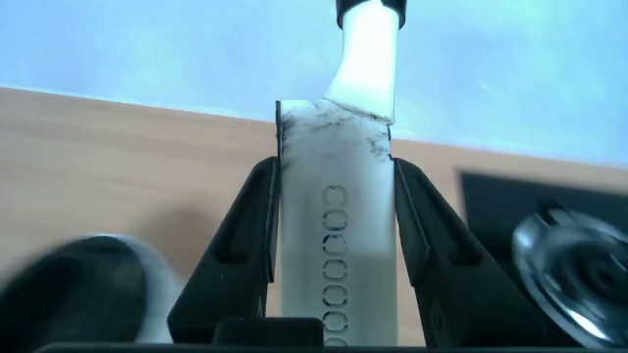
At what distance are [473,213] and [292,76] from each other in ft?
1.319

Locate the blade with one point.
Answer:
(337, 212)

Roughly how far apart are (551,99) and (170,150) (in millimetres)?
716

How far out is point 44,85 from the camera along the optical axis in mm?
746

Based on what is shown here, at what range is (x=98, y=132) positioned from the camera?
725mm

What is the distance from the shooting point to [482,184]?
0.603 metres

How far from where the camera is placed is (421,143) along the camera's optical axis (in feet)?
2.096

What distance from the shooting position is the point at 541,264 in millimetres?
488

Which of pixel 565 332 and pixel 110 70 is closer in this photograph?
pixel 565 332

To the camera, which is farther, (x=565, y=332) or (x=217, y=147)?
(x=217, y=147)

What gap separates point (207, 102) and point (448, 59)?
0.469 metres

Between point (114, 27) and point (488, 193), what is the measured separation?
2.463 ft

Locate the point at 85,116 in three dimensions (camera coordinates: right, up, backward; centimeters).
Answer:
(-54.1, 14.3, -76.8)

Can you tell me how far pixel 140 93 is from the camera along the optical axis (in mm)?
698

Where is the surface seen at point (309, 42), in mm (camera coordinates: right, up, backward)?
(-4, 220, -531)

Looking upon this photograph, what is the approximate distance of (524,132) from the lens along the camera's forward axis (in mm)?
582

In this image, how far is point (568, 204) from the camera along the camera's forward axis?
1.875ft

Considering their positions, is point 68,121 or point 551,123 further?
point 68,121
